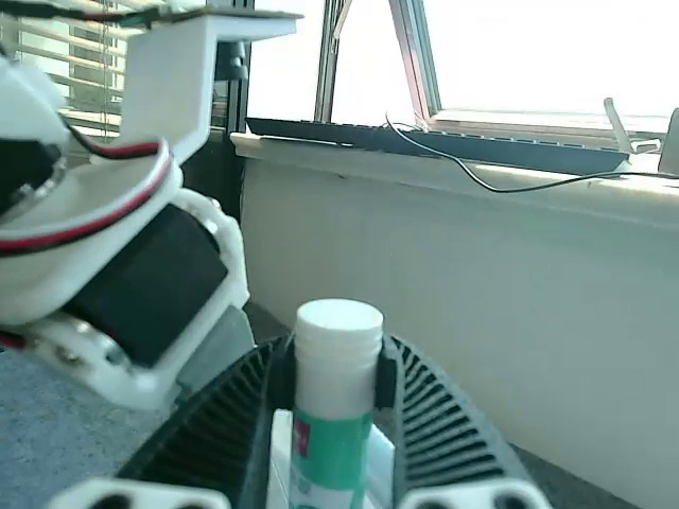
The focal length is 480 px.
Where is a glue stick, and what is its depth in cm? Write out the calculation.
Position in the image: (337, 333)
Opposite edges: (295, 403), (372, 406)
Span in the image = √((372 − 295)² + (406 − 403)²) = 77 px
Real span ≈ 1.9 cm
Depth = focal length × real span / span in the image = 480 × 1.9 / 77 = 11.8 cm
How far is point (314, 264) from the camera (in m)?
0.65
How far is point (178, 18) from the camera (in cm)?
12.0
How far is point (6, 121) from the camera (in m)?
0.08
